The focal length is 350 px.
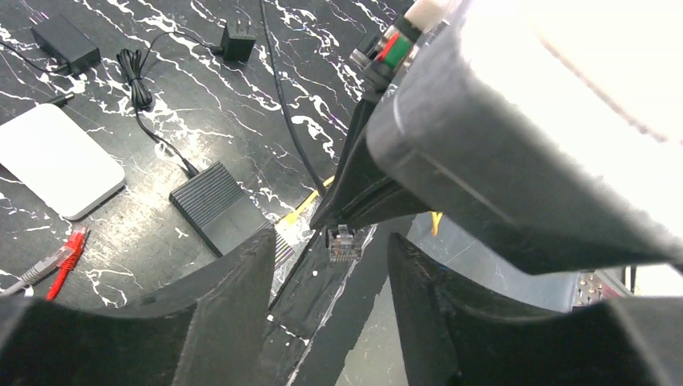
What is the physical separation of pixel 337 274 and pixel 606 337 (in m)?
0.439

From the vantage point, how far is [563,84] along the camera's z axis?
0.122ft

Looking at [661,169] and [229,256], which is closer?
[661,169]

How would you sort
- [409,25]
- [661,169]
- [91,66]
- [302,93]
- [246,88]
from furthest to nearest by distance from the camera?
[302,93]
[246,88]
[91,66]
[409,25]
[661,169]

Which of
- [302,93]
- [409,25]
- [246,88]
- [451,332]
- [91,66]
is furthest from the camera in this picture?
[302,93]

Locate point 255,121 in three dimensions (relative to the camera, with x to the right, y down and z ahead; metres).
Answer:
(-0.105, -0.099, 0.461)

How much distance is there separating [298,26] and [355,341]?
463 millimetres

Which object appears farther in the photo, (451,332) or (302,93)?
(302,93)

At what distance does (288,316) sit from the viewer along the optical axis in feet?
1.383

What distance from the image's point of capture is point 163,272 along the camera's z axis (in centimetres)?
37.1

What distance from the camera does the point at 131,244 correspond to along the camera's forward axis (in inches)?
14.33

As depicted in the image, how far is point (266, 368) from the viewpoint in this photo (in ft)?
1.300

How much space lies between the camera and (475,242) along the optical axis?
1.931ft

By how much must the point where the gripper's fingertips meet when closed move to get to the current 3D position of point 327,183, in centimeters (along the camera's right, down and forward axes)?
(-0.8, -3.5, 33.2)

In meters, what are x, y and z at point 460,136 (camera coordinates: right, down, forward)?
(0.015, -0.007, 0.042)

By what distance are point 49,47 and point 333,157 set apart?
1.121ft

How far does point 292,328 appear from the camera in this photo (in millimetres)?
420

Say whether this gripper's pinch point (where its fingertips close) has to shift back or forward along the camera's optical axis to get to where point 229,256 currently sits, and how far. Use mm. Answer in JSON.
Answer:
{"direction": "back", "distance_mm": 41}

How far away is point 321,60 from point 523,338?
0.541m

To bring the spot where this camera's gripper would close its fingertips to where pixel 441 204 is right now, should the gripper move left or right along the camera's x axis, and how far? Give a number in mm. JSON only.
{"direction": "right", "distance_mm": 19}

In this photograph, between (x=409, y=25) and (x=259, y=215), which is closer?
(x=409, y=25)

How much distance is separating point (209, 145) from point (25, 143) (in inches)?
6.76

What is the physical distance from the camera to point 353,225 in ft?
0.569

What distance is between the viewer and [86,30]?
0.394 metres

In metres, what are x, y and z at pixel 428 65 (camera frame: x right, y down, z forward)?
(0.012, -0.016, 0.043)

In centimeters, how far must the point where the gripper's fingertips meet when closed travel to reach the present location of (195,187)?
27.8

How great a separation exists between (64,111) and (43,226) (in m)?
0.124
